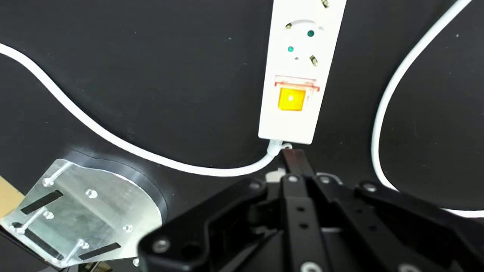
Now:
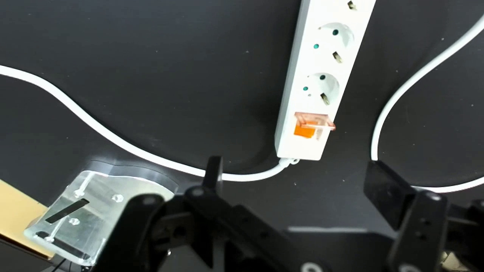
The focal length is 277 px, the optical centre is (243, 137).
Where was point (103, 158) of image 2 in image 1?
[80, 148]
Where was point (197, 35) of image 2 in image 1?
[179, 17]
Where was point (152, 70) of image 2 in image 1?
[132, 53]
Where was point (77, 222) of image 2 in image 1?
[51, 216]
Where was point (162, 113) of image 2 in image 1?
[141, 103]
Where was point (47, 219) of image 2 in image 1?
[22, 209]
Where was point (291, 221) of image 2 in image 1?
hidden
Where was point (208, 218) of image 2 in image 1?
on the gripper
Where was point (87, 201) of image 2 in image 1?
[61, 194]
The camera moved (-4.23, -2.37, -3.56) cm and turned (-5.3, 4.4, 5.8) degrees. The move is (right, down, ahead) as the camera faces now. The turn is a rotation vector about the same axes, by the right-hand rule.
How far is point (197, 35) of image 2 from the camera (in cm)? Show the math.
Same point in image 1: (179, 17)
Lens distortion: small
With the camera's turn undone = (179, 17) rotated by (5.3, -4.4, -5.8) degrees = (139, -9)
Shift in x = 139 - 197 = -58 px
Pixels from centre = 139 - 243 = -104 px
Depth = (focal length * move right - pixels from centre * move ahead) / shift = (277 * (-4.23) - (-104) * (-3.56)) / (-58) = (-1171.71 - 370.24) / (-58) = -1541.95 / (-58) = 26.6 cm
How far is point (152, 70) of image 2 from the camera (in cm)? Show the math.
Same point in image 1: (132, 53)
Lens distortion: small
With the camera's turn undone = (132, 53) rotated by (5.3, -4.4, -5.8) degrees = (92, 34)
Shift in x = 92 - 152 = -60 px
Pixels from centre = 92 - 243 = -151 px
Depth = (focal length * move right - pixels from centre * move ahead) / shift = (277 * (-4.23) - (-151) * (-3.56)) / (-60) = (-1171.71 - 537.56) / (-60) = -1709.27 / (-60) = 28.5 cm
